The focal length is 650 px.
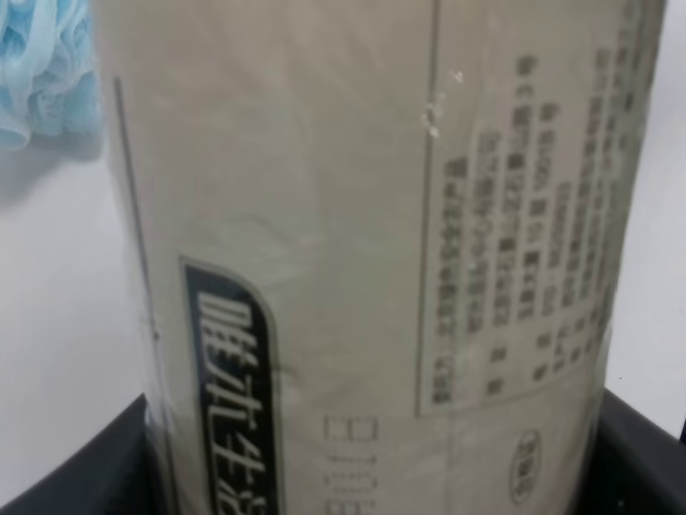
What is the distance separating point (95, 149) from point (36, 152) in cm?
3.5

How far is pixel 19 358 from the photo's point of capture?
13.91 inches

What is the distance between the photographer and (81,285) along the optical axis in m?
0.359

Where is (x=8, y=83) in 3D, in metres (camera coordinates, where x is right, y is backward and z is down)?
(-0.156, -0.305, -0.081)

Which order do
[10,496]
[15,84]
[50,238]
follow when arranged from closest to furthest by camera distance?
[15,84]
[10,496]
[50,238]

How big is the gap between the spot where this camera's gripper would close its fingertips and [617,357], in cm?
24.4

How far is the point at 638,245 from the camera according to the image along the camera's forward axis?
1.102ft

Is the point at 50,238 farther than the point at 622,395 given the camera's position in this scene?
Yes

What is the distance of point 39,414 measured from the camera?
346 millimetres

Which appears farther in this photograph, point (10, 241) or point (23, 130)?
point (10, 241)

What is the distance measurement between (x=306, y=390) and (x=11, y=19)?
0.961 ft

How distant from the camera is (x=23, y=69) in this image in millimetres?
304

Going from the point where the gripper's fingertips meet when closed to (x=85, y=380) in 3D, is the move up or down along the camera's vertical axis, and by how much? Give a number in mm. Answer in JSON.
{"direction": "down", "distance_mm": 36}

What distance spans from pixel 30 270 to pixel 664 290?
1.098 feet

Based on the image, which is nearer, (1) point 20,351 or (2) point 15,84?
(2) point 15,84

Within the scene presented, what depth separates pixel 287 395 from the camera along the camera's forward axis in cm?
6.7

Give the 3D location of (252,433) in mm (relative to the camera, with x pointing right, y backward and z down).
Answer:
(-10, -70, 19)

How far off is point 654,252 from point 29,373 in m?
0.331

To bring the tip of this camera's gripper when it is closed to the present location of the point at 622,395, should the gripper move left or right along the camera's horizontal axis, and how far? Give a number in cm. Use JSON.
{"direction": "right", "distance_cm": 13.0}

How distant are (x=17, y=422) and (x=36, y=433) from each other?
0.50 inches

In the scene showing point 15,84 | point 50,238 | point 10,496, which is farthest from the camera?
point 50,238

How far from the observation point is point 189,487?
0.079 meters

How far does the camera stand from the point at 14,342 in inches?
14.00

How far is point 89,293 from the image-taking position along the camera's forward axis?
35.8 centimetres

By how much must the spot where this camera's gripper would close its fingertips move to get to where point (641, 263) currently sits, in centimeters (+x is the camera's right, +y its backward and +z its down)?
(14.6, -21.4, -2.6)

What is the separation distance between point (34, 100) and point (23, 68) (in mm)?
23

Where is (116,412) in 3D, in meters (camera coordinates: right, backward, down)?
(-0.119, -0.342, 0.080)
